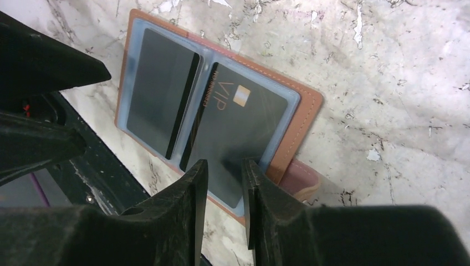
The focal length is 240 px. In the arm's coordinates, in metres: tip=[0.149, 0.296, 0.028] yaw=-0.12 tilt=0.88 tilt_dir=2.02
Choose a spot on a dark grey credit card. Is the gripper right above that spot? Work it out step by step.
Dark grey credit card: pixel (242, 109)
Going straight down, the gripper lands at: (233, 160)
Gap right in the picture ~ 0.008 m
Gap up in the picture ~ 0.034 m
Picture right, in the arm's axes = (cos(yaw), sin(yaw)) = (cos(-0.12), sin(-0.12)) = (0.993, -0.120)
Picture up, in the arm's axes = (-sin(yaw), cos(yaw)) = (0.120, 0.993)
Move = gap right * picture right + gap up * picture up = 0.008 * (0.993, -0.120) + 0.034 * (0.120, 0.993) = (0.012, 0.033) m
Goal = tip + move = (0.149, 0.296) + (0.012, 0.033) = (0.161, 0.329) m
Distance to move = sqrt(0.012**2 + 0.033**2) = 0.035 m
Lined up (within 0.02 m)? 0.035 >= 0.02, so no
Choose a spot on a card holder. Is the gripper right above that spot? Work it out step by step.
Card holder: pixel (208, 107)
Going straight down, the gripper lands at: (233, 160)
Gap right in the picture ~ -0.018 m
Gap up in the picture ~ 0.034 m
Picture right, in the arm's axes = (cos(yaw), sin(yaw)) = (cos(-0.12), sin(-0.12)) = (0.993, -0.120)
Picture up, in the arm's axes = (-sin(yaw), cos(yaw)) = (0.120, 0.993)
Move = gap right * picture right + gap up * picture up = -0.018 * (0.993, -0.120) + 0.034 * (0.120, 0.993) = (-0.014, 0.036) m
Goal = tip + move = (0.149, 0.296) + (-0.014, 0.036) = (0.135, 0.332) m
Distance to move = sqrt((-0.014)**2 + 0.036**2) = 0.039 m
Lined up (within 0.02 m)? 0.039 >= 0.02, so no
